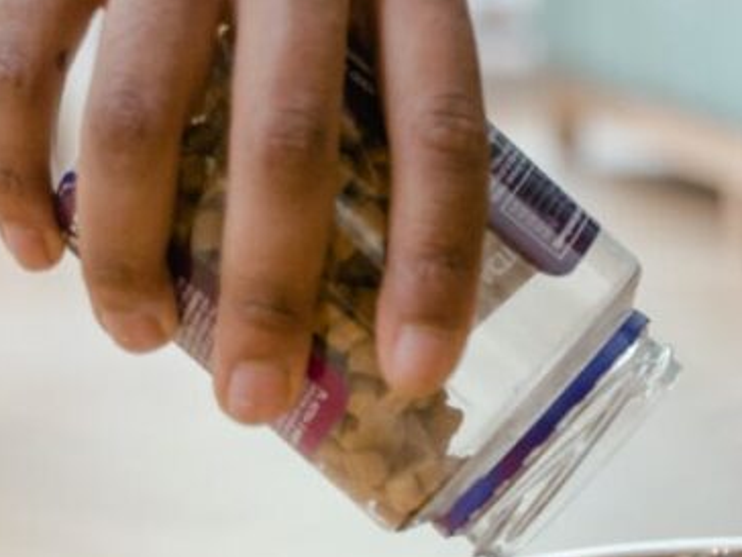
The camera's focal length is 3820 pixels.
Does the gap between the lens and the clear plastic container exceed 44 centimetres? yes
Does the gap between the lens and pixel (145, 231) exceed 37 centimetres? yes
Does the gap between the lens and pixel (528, 476) exceed 200 centimetres? no
